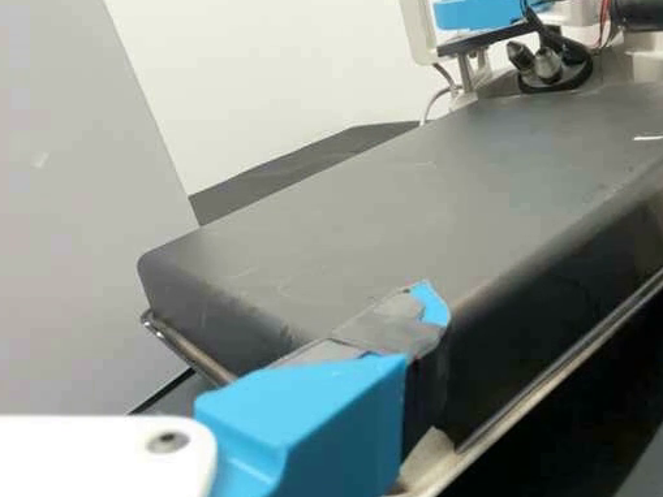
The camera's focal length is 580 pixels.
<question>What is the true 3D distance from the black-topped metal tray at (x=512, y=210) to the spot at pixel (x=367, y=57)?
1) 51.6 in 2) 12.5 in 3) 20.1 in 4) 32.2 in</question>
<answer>1</answer>
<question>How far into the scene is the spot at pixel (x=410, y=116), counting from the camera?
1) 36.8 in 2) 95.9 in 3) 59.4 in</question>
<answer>3</answer>
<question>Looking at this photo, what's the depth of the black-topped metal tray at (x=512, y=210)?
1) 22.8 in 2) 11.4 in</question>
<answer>2</answer>
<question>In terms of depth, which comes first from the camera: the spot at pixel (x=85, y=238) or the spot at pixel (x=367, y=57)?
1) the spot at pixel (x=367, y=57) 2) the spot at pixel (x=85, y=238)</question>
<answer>2</answer>
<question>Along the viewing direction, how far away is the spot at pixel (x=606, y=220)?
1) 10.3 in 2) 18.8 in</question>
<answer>1</answer>
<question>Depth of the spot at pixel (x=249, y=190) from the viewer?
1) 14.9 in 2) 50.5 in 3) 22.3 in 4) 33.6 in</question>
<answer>2</answer>
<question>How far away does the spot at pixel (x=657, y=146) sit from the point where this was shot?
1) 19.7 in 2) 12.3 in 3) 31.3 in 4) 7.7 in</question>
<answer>2</answer>
